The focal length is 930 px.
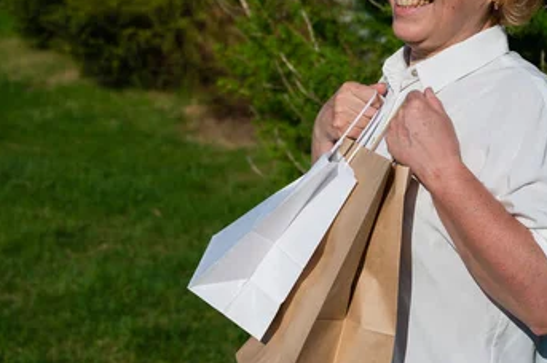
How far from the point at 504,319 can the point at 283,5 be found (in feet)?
10.2

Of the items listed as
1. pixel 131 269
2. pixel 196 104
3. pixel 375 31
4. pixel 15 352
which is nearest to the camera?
pixel 375 31

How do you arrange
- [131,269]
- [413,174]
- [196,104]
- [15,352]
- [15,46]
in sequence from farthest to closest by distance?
1. [15,46]
2. [196,104]
3. [131,269]
4. [15,352]
5. [413,174]

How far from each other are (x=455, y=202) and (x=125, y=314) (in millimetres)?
3900

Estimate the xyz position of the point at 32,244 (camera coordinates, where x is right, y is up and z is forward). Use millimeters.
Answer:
(-1621, -423, 6245)

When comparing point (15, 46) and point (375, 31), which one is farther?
point (15, 46)

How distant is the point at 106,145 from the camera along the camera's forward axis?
8934 mm

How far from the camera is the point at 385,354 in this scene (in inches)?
66.7

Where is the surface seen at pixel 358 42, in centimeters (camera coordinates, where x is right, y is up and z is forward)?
(36, 59, 394)

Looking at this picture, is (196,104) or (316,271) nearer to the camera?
(316,271)

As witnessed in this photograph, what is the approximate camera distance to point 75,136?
9.31 metres

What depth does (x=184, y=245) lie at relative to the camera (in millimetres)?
6260

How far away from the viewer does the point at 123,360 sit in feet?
15.4

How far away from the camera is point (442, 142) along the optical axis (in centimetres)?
161

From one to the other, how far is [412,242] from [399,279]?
7 centimetres

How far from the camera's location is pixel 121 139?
920 centimetres

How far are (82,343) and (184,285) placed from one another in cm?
88

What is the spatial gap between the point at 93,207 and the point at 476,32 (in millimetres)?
5542

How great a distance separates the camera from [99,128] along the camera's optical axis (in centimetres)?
963

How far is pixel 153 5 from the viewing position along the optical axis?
10147mm

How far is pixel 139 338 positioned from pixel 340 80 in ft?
6.47

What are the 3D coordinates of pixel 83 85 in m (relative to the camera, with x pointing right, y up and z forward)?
(-2.40, 1.22, 11.67)

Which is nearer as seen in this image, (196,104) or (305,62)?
(305,62)
